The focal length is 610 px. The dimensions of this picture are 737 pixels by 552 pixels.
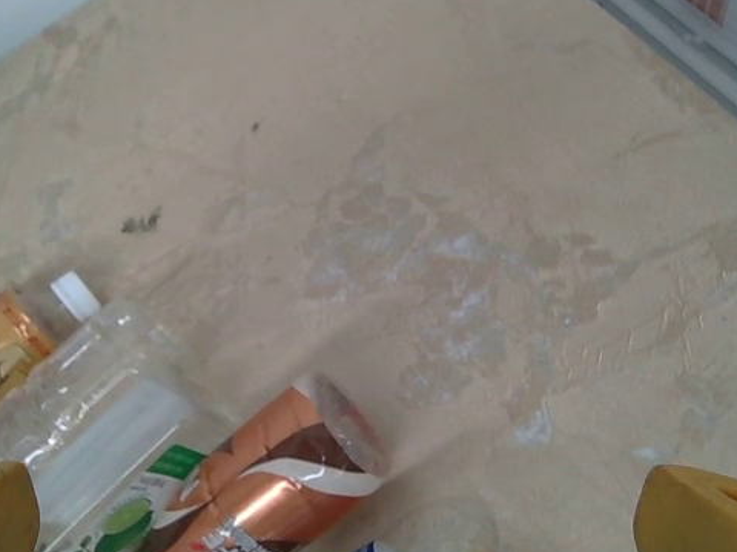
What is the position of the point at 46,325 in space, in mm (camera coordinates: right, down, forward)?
(-186, 29, 337)

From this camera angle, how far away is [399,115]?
37.6 centimetres

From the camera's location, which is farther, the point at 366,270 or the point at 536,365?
the point at 366,270

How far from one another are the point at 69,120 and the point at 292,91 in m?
0.19

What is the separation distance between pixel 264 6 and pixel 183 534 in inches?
14.82

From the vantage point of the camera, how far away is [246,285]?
13.97 inches

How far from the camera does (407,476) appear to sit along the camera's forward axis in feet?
0.94

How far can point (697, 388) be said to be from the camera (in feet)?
0.89

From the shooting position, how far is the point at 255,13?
1.495 feet

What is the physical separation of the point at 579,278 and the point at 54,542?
271 mm

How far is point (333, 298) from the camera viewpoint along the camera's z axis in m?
0.34

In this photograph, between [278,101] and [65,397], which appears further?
[278,101]

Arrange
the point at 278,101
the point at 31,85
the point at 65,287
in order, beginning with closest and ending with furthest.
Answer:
the point at 65,287 → the point at 278,101 → the point at 31,85

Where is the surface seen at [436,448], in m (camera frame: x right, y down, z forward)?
(0.032, 0.082, 0.288)

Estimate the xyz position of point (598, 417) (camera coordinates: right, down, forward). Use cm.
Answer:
(10.2, 6.3, 27.6)

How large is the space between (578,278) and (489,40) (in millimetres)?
170

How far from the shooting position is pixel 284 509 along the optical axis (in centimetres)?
23.8

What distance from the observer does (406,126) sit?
371mm

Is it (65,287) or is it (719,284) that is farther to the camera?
(65,287)

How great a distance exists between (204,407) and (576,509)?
0.17m

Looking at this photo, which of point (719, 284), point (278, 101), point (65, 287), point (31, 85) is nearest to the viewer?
point (719, 284)

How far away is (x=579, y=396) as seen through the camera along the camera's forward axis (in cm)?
28.1

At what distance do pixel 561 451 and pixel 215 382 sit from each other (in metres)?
0.18
